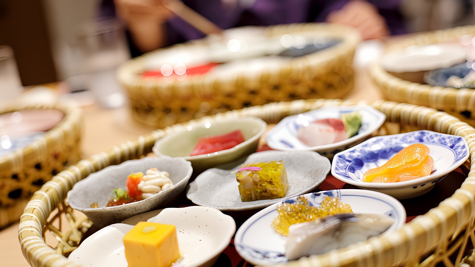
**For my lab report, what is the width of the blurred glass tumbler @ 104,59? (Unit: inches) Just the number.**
2.5

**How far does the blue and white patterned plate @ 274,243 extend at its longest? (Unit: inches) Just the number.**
4.0

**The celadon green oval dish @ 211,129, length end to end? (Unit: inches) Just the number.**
3.9

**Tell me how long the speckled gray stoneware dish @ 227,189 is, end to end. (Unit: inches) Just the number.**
4.3

